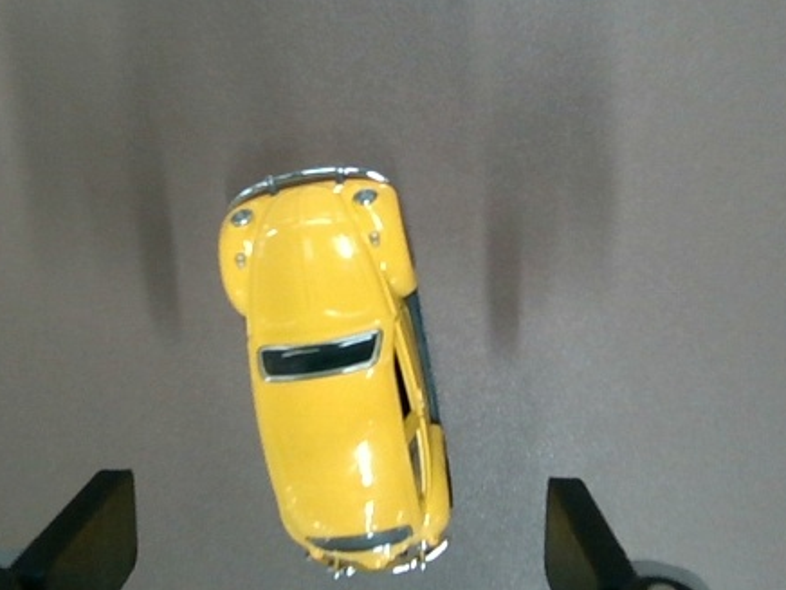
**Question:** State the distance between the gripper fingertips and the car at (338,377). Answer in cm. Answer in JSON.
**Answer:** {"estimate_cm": 3.3}

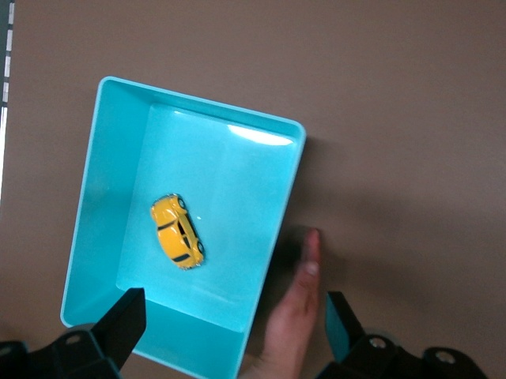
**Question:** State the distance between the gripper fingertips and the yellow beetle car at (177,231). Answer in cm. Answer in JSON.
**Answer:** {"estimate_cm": 27.3}

